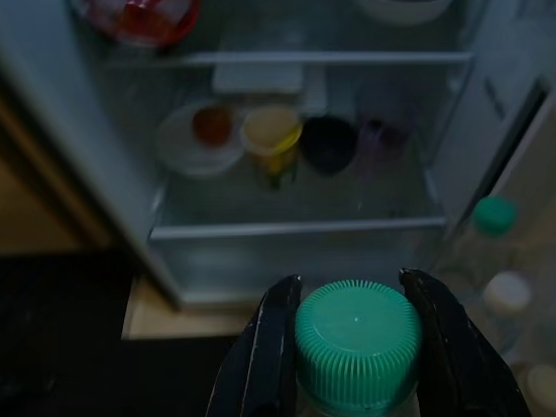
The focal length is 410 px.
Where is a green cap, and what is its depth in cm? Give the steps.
Location: (358, 330)
Opposite edges: (298, 350), (419, 350)
Size in pixels = 419 - 298 = 121 px
Real size ≈ 2.5 cm
Distance from the camera = focal length × real size / size in pixels = 410 × 2.5 / 121 = 8.5 cm
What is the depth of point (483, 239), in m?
0.33
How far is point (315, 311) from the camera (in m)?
0.09
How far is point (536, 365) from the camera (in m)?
0.34
